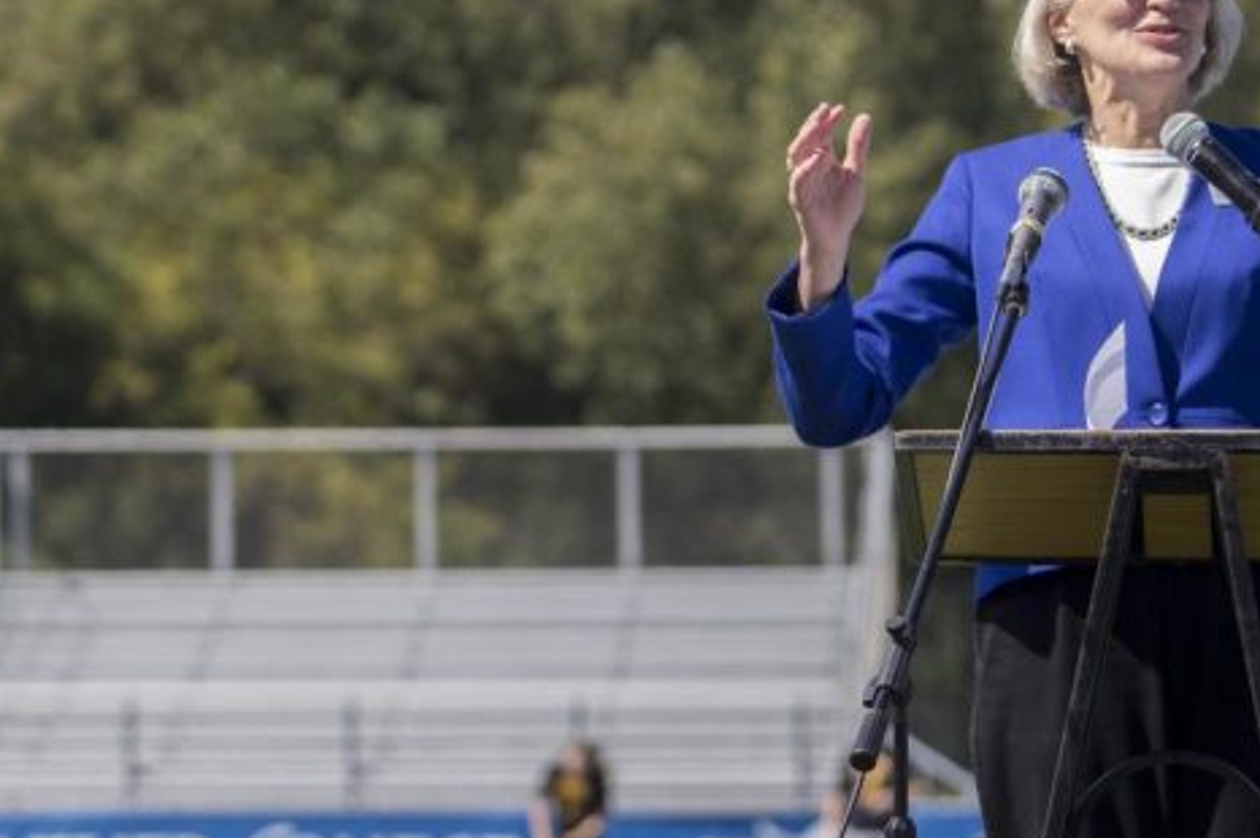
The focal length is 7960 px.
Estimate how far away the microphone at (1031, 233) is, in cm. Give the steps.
Edges: (1049, 169), (1006, 299)
True size parallel to the image plane ≈ 17.2 cm
Apparent size = √((1049 − 1006)² + (299 − 169)²) = 137 px
Depth = focal length × true size / apparent size = 7960 × 17.2 / 137 = 999.4 cm
